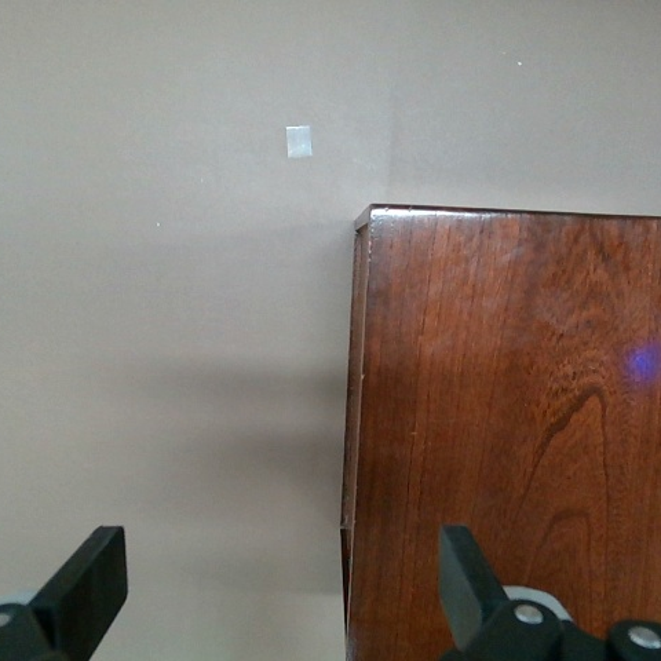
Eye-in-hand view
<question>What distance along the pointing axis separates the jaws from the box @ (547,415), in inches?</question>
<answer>about 7.7 inches</answer>
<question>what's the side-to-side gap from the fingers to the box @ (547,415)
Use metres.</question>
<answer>0.166 metres right</answer>
